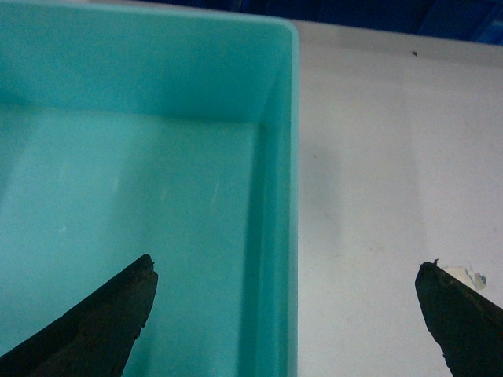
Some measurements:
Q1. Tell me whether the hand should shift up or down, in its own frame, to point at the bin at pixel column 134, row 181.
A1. down

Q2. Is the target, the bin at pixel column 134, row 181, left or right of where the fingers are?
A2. left

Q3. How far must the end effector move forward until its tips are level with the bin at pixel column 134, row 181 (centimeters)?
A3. 14.8

